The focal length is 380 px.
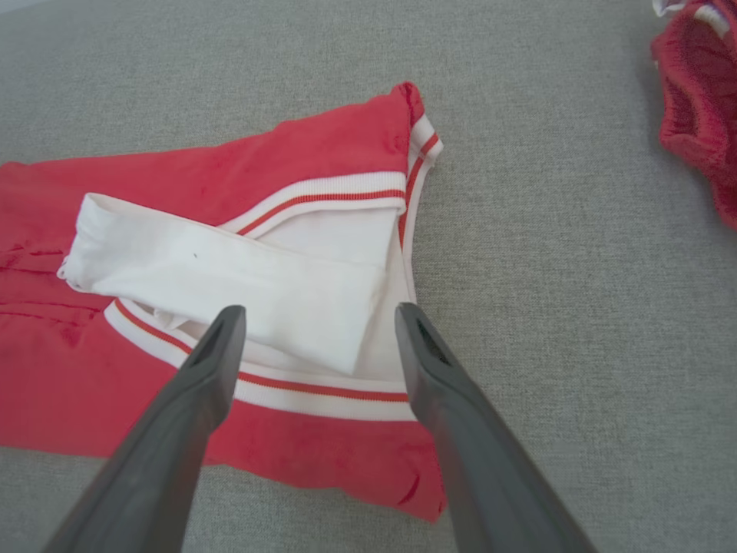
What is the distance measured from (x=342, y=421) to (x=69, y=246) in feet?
0.564

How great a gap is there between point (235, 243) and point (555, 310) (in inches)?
5.67

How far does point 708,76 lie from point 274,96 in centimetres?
21.9

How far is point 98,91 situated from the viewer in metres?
0.252

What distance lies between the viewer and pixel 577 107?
212mm

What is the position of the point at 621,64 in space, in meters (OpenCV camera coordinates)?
(0.141, -0.118, 0.225)

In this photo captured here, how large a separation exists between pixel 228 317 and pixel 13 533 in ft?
0.626

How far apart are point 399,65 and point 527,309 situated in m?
0.162

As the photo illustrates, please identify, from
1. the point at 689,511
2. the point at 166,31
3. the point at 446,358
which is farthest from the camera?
the point at 166,31

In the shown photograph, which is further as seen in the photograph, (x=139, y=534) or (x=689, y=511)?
(x=689, y=511)

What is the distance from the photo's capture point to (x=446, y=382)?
0.081 meters

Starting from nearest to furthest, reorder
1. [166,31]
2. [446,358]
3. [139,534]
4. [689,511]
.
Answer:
[139,534] < [446,358] < [689,511] < [166,31]

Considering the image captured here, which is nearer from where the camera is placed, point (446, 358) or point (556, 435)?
point (446, 358)

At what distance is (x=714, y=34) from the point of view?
0.590 ft

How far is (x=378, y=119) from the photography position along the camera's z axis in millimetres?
168

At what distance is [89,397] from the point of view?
162 mm

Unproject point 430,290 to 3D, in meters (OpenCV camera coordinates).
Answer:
(0.028, 0.007, 0.178)

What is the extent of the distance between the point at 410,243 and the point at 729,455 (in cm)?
15.5

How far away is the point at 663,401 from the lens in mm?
158

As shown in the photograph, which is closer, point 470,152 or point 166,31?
point 470,152

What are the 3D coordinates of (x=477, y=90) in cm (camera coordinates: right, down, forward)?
(6.0, -10.3, 22.1)

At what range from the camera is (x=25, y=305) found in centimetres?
18.0

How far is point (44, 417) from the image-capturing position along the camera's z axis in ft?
0.538
